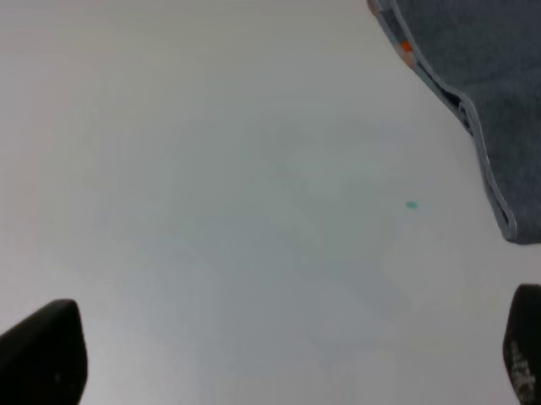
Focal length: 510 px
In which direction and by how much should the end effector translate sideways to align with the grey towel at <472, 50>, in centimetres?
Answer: Close to 17.8 cm to the right.
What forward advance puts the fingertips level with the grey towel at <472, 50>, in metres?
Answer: 0.383 m from the fingertips.
